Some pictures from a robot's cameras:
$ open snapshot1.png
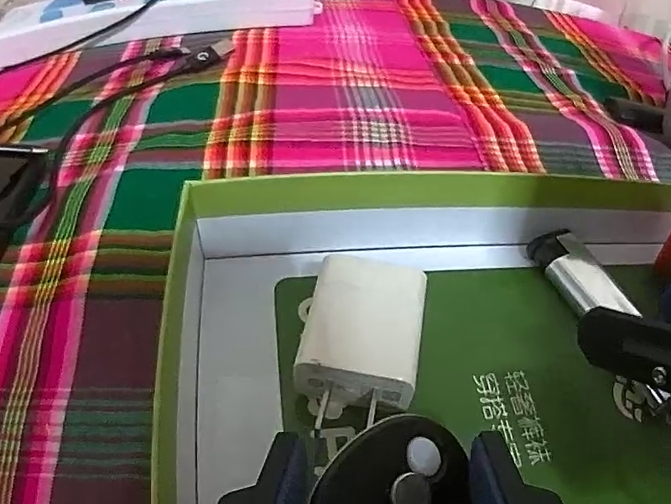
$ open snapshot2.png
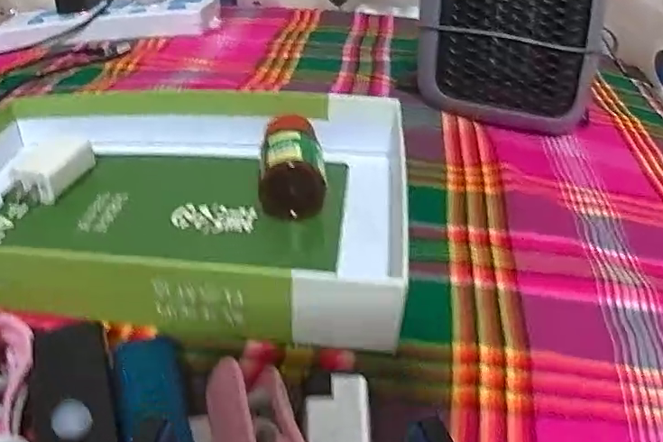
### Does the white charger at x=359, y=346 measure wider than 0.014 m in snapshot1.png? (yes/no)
Yes.

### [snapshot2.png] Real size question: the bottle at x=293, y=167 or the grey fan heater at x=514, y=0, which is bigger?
The grey fan heater.

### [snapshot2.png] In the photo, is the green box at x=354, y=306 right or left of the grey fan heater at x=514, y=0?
Left.

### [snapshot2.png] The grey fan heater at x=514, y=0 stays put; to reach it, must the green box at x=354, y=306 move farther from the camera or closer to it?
Farther.

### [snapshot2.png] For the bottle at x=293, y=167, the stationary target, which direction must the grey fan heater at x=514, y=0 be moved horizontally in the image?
Left.

